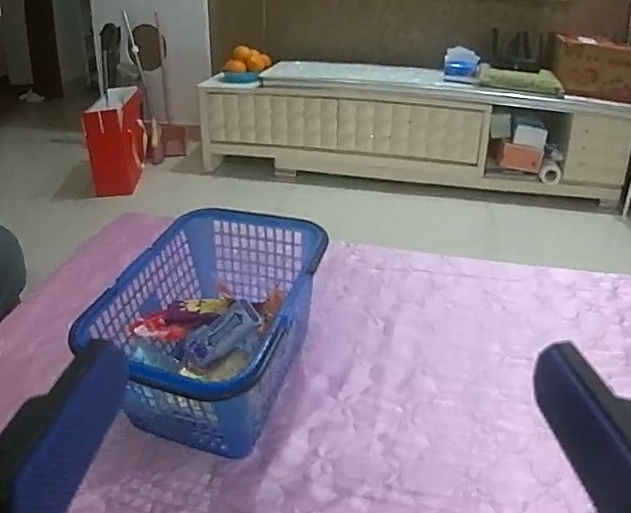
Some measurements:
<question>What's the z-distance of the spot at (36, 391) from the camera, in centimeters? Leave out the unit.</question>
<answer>47.6</answer>
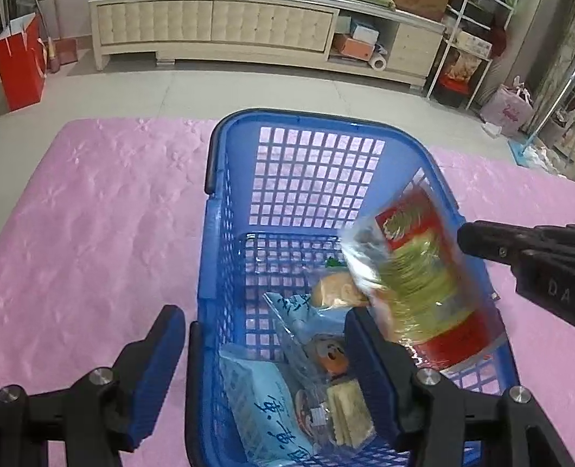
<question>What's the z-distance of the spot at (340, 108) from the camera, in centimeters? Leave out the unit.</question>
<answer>134.8</answer>
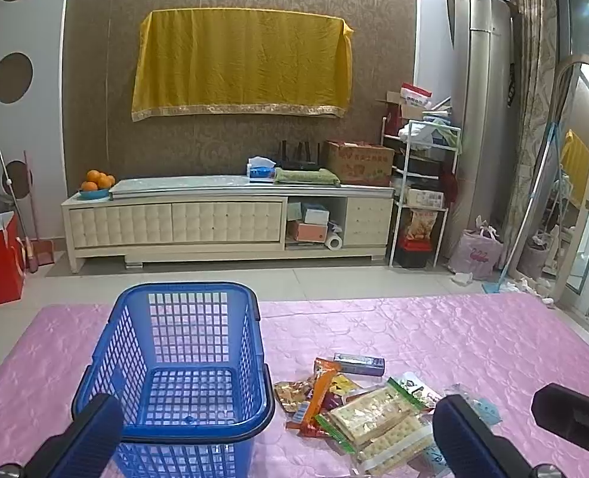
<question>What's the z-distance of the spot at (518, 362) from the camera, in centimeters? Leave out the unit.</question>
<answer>54.2</answer>
